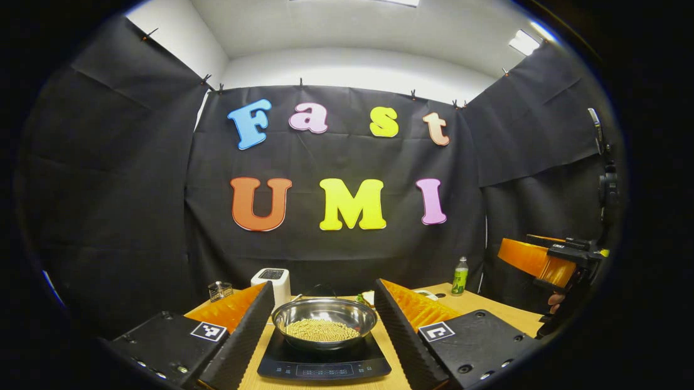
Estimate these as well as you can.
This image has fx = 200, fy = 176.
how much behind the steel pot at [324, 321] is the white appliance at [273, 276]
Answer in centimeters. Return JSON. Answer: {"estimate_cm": 18.6}
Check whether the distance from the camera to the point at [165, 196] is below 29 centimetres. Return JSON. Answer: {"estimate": false}
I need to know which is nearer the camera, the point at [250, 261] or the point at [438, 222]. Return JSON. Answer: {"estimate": "point at [250, 261]"}
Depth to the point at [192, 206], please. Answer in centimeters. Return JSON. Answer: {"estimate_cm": 80.1}
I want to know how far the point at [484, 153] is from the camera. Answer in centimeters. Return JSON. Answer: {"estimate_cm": 104.6}
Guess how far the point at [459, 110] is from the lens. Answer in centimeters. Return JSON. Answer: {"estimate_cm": 119.4}
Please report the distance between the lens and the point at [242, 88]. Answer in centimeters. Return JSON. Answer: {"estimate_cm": 104.9}
